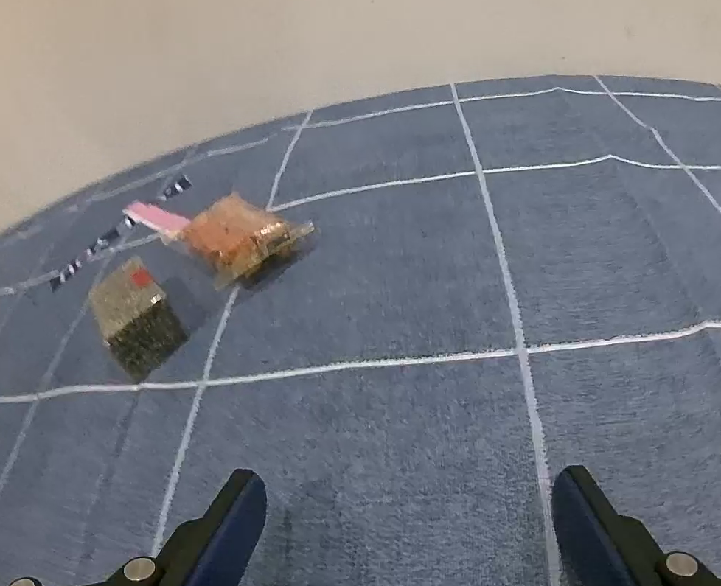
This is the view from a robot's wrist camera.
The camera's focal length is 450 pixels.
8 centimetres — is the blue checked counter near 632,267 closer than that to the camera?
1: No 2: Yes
1: No
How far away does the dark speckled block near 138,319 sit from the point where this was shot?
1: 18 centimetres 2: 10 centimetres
1: 18 centimetres
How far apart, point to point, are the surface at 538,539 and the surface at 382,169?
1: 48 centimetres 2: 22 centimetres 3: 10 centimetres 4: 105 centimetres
2: 22 centimetres
